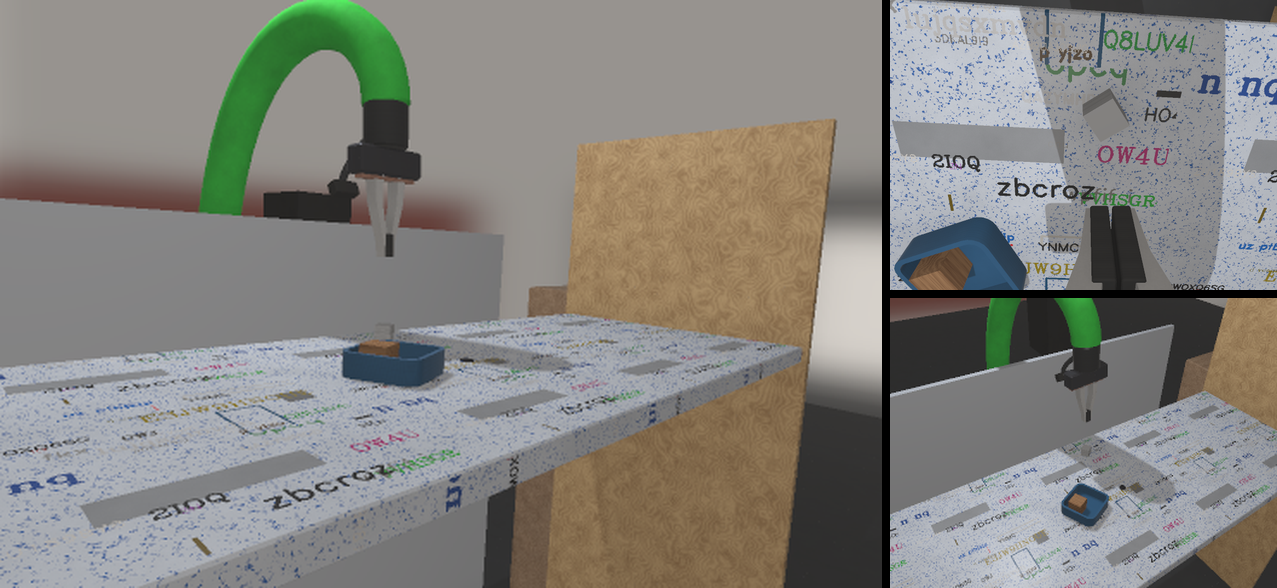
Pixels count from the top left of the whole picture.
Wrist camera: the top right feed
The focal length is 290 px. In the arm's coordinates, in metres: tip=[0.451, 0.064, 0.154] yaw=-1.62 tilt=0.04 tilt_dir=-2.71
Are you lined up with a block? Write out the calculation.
Block: pixel (942, 271)
Spot straight below the gripper: (1096, 124)
Error right in the picture ≈ -0.148 m
Error up in the picture ≈ -0.149 m
Picture right, in the arm's axes = (cos(yaw), sin(yaw)) = (cos(-1.62), sin(-1.62)) = (-0.049, -0.999)
Picture up, in the arm's axes = (-sin(yaw), cos(yaw)) = (0.999, -0.049)
Move = error right × picture right + error up × picture up = -0.148 × (-0.049, -0.999) + (-0.149) × (0.999, -0.049) = (-0.142, 0.155) m
Goal = tip + move = (0.451, 0.064) + (-0.142, 0.155) = (0.309, 0.219) m
Distance to move = √((-0.142)² + 0.155²) = 0.210 m
Lined up (within 0.02 m)? 0.210 ≥ 0.02, so no
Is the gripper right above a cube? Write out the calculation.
Cube: pixel (1105, 115)
Spot straight below the gripper: (1096, 124)
Error right in the picture ≈ 0.007 m
Error up in the picture ≈ 0.007 m
Picture right, in the arm's axes = (cos(yaw), sin(yaw)) = (cos(-1.62), sin(-1.62)) = (-0.049, -0.999)
Picture up, in the arm's axes = (-sin(yaw), cos(yaw)) = (0.999, -0.049)
Move = error right × picture right + error up × picture up = 0.007 × (-0.049, -0.999) + 0.007 × (0.999, -0.049) = (0.007, -0.007) m
Goal = tip + move = (0.451, 0.064) + (0.007, -0.007) = (0.458, 0.057) m
Distance to move = √(0.007² + (-0.007)²) = 0.010 m
Lined up (within 0.02 m)? 0.010 < 0.02, so yes
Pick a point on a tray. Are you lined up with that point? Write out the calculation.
Tray: pixel (981, 264)
Spot straight below the gripper: (1096, 124)
Error right in the picture ≈ -0.126 m
Error up in the picture ≈ -0.182 m
Picture right, in the arm's axes = (cos(yaw), sin(yaw)) = (cos(-1.62), sin(-1.62)) = (-0.049, -0.999)
Picture up, in the arm's axes = (-sin(yaw), cos(yaw)) = (0.999, -0.049)
Move = error right × picture right + error up × picture up = -0.126 × (-0.049, -0.999) + (-0.182) × (0.999, -0.049) = (-0.176, 0.135) m
Goal = tip + move = (0.451, 0.064) + (-0.176, 0.135) = (0.275, 0.199) m
Distance to move = √((-0.176)² + 0.135²) = 0.222 m
Lined up (within 0.02 m)? 0.222 ≥ 0.02, so no
